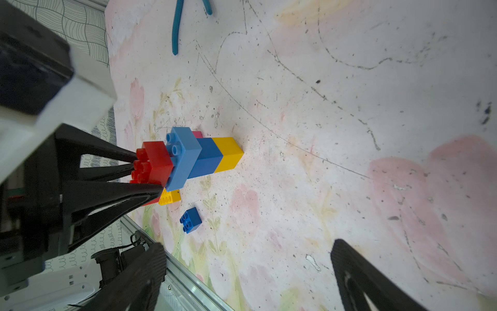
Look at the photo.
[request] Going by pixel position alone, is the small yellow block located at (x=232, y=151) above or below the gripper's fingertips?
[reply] The small yellow block located at (x=232, y=151) appears above the gripper's fingertips in the photo.
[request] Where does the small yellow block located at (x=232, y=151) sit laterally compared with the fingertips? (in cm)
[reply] Best guess: 2.0 cm to the left.
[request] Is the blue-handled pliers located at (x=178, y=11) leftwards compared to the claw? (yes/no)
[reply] Yes.
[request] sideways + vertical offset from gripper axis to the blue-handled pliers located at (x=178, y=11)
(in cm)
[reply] It's 12.4 cm to the left and 15.9 cm up.
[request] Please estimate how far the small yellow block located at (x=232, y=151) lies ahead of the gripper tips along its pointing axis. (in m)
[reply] The small yellow block located at (x=232, y=151): 0.144 m.
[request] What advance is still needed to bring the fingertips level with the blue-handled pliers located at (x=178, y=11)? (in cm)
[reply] Close to 31.8 cm.
